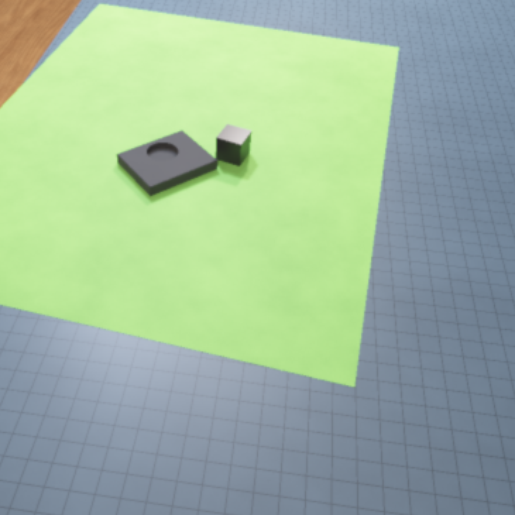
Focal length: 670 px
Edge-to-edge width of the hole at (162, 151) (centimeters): 2.9
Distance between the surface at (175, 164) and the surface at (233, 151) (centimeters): 5.4
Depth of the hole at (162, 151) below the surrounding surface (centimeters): 0.6
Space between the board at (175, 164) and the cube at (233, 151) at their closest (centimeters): 0.7
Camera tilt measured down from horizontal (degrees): 44
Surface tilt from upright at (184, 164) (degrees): 90
